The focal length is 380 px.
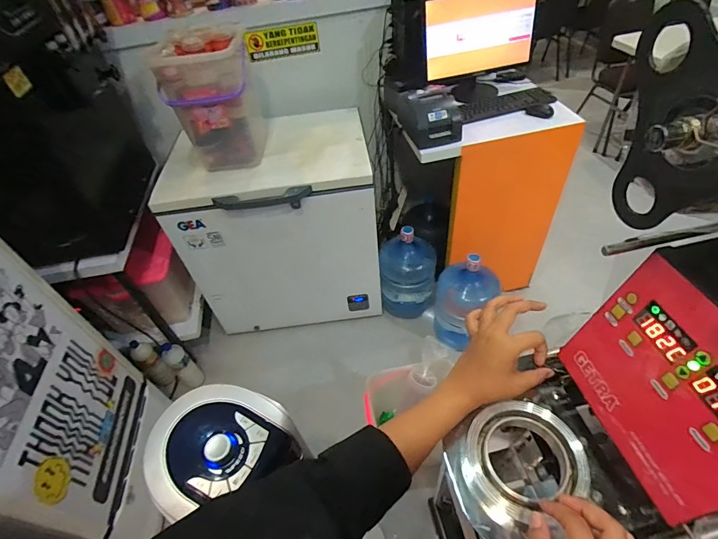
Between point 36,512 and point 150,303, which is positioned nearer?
point 36,512

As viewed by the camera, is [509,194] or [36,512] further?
[509,194]

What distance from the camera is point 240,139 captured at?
4.653 feet

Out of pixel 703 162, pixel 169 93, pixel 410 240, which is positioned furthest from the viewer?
pixel 410 240

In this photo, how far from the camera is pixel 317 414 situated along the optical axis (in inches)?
69.57

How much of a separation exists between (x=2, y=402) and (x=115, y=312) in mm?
735

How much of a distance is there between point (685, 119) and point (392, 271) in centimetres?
150.2

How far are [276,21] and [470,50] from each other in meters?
0.801

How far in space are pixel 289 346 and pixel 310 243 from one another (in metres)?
0.578

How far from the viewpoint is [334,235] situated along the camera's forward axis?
1.643m

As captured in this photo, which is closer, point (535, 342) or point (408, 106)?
point (535, 342)

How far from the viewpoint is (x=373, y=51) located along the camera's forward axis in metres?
1.670

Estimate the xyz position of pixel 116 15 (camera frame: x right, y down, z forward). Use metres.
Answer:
(-0.997, -1.044, 1.550)

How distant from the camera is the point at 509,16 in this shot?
4.571 feet

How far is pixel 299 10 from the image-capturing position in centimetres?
155.6

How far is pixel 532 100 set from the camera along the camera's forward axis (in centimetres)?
143.5

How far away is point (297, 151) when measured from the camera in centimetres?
148.3

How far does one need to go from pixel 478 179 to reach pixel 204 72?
1.001 m

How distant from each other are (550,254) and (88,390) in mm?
1945

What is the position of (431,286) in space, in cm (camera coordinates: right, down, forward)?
(33.6, 8.1, 175.9)

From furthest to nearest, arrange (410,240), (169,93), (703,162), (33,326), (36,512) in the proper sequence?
(410,240) → (169,93) → (33,326) → (36,512) → (703,162)

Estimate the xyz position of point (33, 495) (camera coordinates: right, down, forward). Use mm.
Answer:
(-802, 556, 929)

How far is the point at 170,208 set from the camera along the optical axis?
1.345 metres
